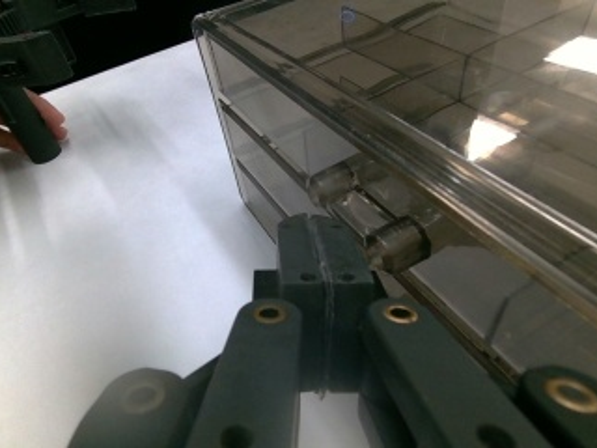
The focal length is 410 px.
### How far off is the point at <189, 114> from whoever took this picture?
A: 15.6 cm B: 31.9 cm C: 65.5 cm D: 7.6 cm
B

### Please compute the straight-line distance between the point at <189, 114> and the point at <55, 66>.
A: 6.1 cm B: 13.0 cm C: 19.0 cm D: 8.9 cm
B

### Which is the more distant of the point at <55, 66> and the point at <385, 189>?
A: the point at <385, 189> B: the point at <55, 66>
B

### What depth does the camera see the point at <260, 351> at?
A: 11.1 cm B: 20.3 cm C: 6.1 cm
C

